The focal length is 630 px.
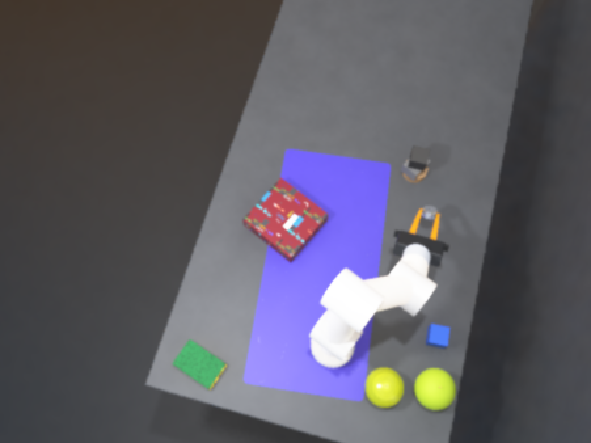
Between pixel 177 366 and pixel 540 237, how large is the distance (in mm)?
883

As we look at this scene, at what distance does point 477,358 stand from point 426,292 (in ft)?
2.678

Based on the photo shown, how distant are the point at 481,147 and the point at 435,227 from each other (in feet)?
1.059

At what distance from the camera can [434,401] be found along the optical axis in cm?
123.9

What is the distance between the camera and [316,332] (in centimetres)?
116.0

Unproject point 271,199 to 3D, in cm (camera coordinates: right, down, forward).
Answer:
(-5.3, -4.8, 140.3)

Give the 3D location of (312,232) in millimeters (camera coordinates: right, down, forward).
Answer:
(38, 25, 1378)

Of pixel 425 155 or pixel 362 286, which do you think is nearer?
pixel 362 286

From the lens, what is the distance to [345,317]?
0.963m

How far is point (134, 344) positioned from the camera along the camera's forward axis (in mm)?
2251

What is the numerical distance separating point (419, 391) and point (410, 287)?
0.987ft

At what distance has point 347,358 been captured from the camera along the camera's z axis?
1301 mm

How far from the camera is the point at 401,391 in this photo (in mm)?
1257

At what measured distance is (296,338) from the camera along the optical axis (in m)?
1.349

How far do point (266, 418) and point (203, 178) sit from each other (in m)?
1.324

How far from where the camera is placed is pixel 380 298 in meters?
0.959

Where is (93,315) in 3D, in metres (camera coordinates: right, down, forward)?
(-0.726, 0.337, 2.286)

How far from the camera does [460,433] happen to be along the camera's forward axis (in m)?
1.752

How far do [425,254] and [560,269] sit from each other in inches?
12.98
